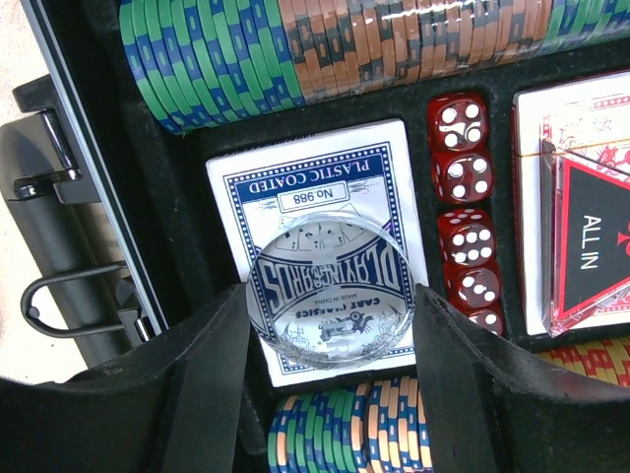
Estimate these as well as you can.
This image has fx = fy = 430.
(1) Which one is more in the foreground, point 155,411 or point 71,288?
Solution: point 155,411
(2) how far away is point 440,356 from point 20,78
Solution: 173 mm
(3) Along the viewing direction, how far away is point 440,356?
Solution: 108 mm
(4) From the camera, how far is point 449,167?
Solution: 141 mm
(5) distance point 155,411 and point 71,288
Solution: 119 mm
